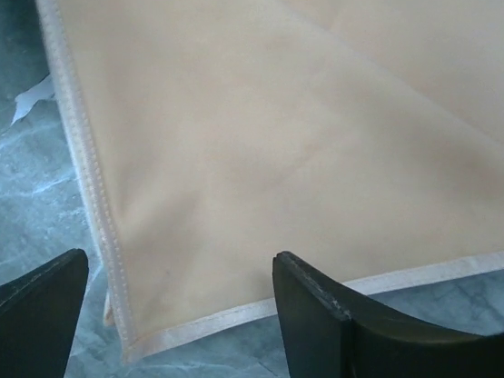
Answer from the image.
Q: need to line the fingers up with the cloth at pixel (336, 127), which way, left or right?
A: Going by the photo, right.
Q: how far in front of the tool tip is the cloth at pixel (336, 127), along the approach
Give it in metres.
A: Looks like 0.070 metres.
